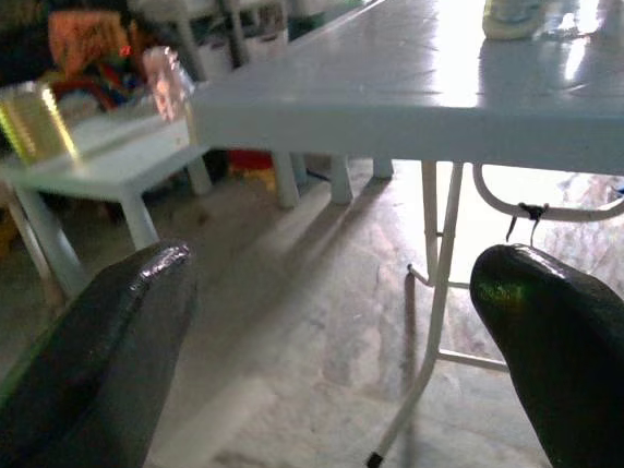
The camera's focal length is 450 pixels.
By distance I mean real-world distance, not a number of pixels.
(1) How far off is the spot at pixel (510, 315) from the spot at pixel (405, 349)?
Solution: 98.1 cm or so.
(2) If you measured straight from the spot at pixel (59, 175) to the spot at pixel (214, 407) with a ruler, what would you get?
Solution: Looks like 61.5 cm.
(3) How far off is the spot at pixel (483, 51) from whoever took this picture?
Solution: It's roughly 41.0 cm from the lens.
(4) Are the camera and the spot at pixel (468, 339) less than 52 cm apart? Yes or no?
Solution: No
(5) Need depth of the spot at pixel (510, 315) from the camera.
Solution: The depth is 8.8 cm.
